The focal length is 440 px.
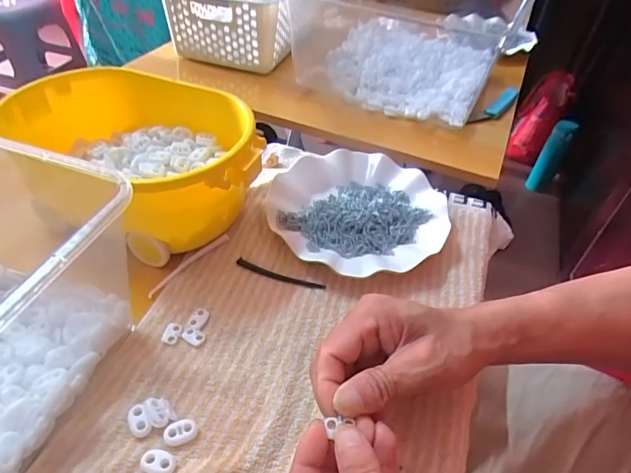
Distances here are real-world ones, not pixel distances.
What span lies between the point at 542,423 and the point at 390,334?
8.37 inches

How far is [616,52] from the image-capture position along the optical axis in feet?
4.361

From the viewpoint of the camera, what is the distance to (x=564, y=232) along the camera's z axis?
1.215 m

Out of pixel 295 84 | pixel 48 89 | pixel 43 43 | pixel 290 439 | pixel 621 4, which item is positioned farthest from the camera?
pixel 43 43

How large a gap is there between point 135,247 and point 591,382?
0.435m

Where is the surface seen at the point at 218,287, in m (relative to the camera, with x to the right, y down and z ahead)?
(-0.088, 0.046, 0.392)

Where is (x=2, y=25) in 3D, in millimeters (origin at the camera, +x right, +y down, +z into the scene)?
(-986, -664, 1357)

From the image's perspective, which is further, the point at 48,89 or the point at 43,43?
the point at 43,43

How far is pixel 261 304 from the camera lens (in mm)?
381

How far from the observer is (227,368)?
13.09 inches

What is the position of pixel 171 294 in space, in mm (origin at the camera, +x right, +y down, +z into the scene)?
(-126, 51, 378)

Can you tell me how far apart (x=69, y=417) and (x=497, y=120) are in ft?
2.089

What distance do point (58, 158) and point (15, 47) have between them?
1.496m

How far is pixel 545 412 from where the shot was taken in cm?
39.4

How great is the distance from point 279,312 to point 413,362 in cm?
14.1

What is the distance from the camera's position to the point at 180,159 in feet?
1.431

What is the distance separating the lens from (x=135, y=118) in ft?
1.585

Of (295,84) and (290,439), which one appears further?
(295,84)

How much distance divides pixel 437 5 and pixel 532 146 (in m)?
0.616

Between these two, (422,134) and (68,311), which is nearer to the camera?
(68,311)

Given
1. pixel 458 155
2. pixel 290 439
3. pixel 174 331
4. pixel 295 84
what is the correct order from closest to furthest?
pixel 290 439 → pixel 174 331 → pixel 458 155 → pixel 295 84

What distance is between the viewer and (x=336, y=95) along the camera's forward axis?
66.4 centimetres

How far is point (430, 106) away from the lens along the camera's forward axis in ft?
2.066
